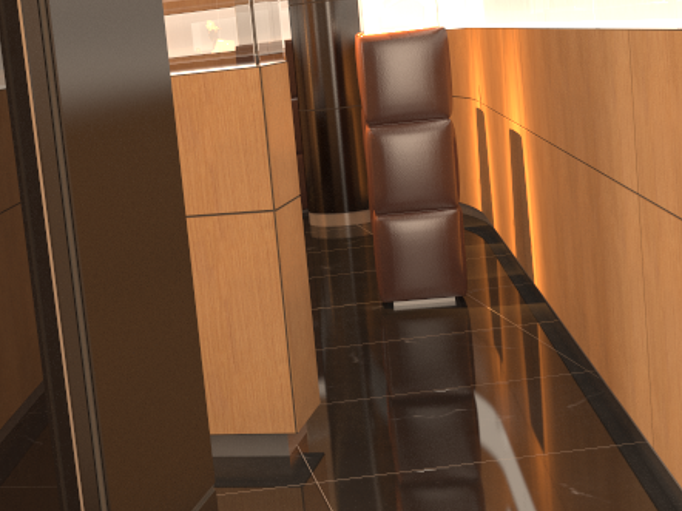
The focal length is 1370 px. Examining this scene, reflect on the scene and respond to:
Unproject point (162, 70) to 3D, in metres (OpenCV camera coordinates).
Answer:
(-0.24, -0.25, 1.81)

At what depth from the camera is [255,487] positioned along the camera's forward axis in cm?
481

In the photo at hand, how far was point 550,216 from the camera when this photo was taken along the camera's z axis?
6587 millimetres

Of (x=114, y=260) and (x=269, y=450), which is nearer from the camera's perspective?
(x=114, y=260)

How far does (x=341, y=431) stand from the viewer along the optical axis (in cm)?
540

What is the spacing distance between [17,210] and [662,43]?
2885mm

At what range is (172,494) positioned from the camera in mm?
1751

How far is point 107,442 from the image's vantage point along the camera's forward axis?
5.06 ft

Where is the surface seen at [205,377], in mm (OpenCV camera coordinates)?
(-503, 455, 5088)

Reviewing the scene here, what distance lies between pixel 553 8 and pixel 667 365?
2161 mm

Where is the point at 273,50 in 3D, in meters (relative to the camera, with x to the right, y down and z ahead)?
(-0.25, -0.76, 5.05)

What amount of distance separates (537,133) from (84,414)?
17.8 feet

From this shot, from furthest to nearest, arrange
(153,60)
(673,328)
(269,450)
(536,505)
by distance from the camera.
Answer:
1. (269,450)
2. (536,505)
3. (673,328)
4. (153,60)

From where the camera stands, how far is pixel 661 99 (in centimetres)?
400

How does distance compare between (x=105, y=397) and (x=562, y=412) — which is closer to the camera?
(x=105, y=397)

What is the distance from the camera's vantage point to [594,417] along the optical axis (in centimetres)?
533

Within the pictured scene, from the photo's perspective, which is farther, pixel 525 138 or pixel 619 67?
pixel 525 138

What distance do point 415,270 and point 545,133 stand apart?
139 cm

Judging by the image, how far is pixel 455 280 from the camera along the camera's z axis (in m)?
7.60

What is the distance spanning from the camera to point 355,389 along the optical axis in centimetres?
600

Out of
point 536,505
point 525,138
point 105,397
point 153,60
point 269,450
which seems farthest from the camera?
point 525,138

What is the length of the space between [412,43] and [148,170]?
578 centimetres

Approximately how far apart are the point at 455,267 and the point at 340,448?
2576 mm
